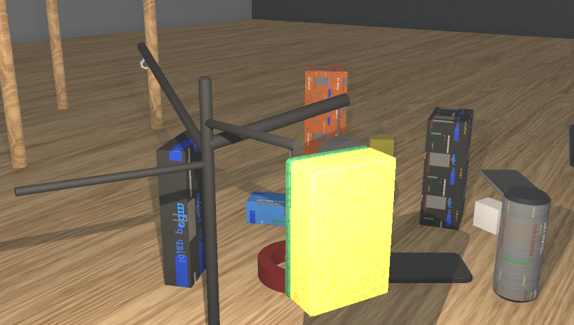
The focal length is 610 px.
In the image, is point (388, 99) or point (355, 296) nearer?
point (355, 296)

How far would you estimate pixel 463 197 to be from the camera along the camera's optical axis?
0.968 meters

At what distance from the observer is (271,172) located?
1.202 m

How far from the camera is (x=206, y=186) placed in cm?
52.5

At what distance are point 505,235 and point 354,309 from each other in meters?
0.201

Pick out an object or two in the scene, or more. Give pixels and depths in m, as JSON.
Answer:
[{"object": "sponge", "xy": [338, 227], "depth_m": 0.393}, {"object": "box", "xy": [181, 213], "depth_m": 0.737}, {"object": "phone", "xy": [428, 268], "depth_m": 0.803}, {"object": "can", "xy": [520, 244], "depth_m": 0.711}]

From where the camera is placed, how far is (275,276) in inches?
29.77

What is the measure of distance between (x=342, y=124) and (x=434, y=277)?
1.538 ft

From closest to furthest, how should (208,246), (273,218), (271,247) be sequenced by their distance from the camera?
(208,246) < (271,247) < (273,218)

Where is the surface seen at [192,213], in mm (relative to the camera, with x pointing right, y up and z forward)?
(-117, -63, 751)

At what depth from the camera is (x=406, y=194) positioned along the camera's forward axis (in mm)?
1087

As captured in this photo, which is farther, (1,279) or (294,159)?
(1,279)

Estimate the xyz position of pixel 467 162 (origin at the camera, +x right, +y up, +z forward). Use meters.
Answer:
(0.288, -0.001, 0.966)

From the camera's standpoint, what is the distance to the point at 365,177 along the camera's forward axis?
0.393 meters

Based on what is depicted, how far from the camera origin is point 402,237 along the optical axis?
0.915 m

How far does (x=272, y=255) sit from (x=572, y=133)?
0.747 metres

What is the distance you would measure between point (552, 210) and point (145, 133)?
0.931 metres

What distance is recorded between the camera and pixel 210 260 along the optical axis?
547mm
